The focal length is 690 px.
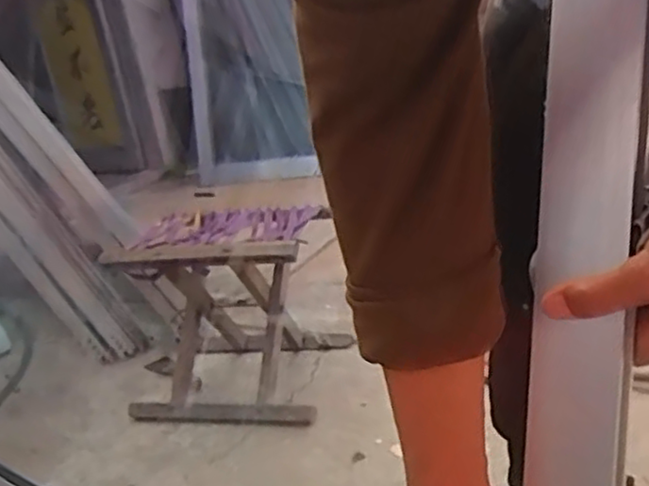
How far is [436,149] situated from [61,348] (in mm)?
1203

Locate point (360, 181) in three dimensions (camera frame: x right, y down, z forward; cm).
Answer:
(1.8, -3.1, 34.2)

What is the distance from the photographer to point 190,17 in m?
2.538

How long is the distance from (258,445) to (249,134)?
189.9 centimetres

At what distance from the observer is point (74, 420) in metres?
1.080

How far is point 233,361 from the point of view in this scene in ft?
3.765

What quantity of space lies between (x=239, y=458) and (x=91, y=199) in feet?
1.878

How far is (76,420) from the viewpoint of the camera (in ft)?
3.545

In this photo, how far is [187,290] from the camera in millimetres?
1058

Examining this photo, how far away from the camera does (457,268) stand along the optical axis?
13.76 inches

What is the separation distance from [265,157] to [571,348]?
2.367 m

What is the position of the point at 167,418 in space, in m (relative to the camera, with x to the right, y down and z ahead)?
(-0.232, 0.259, 1.014)

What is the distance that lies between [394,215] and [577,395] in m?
0.157

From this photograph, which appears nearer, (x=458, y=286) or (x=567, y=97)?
(x=458, y=286)

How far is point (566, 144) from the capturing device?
1.280 ft

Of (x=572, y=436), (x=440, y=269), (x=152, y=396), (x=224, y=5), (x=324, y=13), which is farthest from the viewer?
(x=224, y=5)

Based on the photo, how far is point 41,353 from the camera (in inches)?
53.13

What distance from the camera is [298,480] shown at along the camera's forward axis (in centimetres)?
84.6

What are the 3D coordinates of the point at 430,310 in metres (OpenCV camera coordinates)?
(0.053, 0.034, 0.342)

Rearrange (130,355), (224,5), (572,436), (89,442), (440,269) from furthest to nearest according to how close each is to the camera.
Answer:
1. (224,5)
2. (130,355)
3. (89,442)
4. (572,436)
5. (440,269)

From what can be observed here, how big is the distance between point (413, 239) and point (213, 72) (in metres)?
2.399

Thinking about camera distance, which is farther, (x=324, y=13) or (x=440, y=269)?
(x=440, y=269)

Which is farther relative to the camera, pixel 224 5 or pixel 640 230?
pixel 224 5
